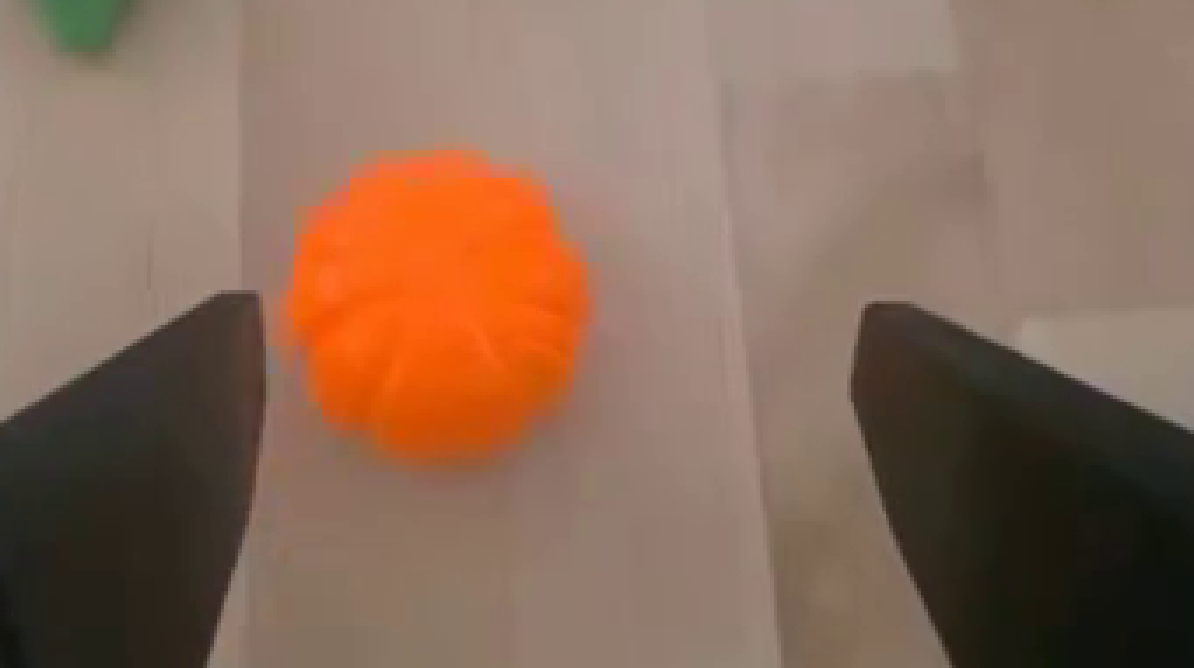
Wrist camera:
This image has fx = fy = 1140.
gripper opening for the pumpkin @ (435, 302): 5.0 centimetres
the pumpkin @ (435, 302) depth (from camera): 17.9 centimetres
